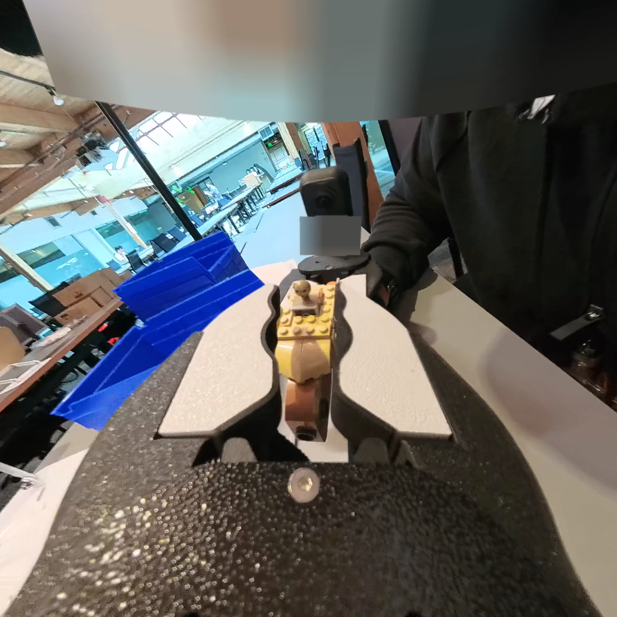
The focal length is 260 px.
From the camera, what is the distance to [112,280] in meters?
2.516

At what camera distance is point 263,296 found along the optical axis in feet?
0.370

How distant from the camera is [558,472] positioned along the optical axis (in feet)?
0.539

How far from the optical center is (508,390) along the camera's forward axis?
216 mm

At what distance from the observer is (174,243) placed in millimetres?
4856

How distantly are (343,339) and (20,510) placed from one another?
581 millimetres

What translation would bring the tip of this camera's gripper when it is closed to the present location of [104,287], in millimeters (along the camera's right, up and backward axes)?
(-1890, 181, -2257)

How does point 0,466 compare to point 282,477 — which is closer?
point 282,477

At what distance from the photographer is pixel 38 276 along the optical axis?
4.971 metres

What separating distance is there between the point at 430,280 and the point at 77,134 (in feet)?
21.872

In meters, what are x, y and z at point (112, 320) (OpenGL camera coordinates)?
(-1.864, -0.111, -2.460)

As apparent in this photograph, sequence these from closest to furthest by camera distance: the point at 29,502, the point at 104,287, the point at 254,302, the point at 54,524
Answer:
the point at 54,524, the point at 254,302, the point at 29,502, the point at 104,287

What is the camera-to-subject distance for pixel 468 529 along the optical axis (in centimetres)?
4.4

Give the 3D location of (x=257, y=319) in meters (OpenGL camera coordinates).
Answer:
(-0.019, -0.004, -0.099)

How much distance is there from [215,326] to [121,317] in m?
2.988

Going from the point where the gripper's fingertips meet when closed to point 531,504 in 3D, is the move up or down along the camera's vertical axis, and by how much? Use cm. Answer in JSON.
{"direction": "down", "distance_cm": 4.9}

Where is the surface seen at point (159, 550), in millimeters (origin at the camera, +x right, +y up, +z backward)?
(-24, -39, -41)

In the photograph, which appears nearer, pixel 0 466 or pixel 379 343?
pixel 379 343

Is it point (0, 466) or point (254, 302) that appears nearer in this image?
point (254, 302)

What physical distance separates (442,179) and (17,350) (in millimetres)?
2256

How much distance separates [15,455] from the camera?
1.480m

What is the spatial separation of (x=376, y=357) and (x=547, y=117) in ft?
0.575

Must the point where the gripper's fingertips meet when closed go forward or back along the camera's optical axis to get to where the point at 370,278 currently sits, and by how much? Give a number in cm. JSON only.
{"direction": "forward", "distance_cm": 7.9}

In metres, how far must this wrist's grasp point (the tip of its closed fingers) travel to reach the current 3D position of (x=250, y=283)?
0.365

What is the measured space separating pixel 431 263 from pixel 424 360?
1.875 m

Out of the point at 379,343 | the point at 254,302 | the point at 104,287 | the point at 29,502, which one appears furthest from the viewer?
the point at 104,287

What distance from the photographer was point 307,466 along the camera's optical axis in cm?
5.2
